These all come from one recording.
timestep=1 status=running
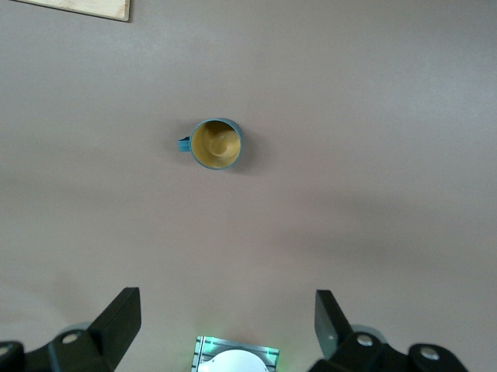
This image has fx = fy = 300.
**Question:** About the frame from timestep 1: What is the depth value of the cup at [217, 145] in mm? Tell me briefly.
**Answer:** The cup at [217, 145] sits about 573 millimeters away.

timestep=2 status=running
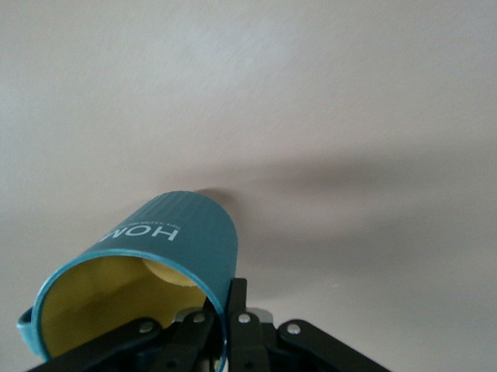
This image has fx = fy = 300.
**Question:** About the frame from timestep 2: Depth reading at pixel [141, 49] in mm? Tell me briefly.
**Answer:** 226 millimeters.

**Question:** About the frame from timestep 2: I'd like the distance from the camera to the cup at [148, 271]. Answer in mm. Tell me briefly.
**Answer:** Looks like 212 millimeters.

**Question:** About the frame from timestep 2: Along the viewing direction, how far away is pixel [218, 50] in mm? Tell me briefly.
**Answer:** Approximately 221 millimeters.

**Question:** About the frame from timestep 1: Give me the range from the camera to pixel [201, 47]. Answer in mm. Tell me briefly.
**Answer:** The depth is 528 millimeters.

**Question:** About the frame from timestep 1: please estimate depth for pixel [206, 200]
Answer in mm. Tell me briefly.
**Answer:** 604 millimeters, roughly.

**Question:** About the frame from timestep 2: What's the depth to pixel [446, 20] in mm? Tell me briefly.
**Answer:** That's 202 millimeters.

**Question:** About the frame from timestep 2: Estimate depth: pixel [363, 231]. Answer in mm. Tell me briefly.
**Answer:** Depth: 246 millimeters.

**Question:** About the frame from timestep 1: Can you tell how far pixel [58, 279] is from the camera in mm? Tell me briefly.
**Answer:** 663 millimeters, roughly.

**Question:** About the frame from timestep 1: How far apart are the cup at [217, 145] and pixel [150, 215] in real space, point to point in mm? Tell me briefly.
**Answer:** Around 202 millimeters.

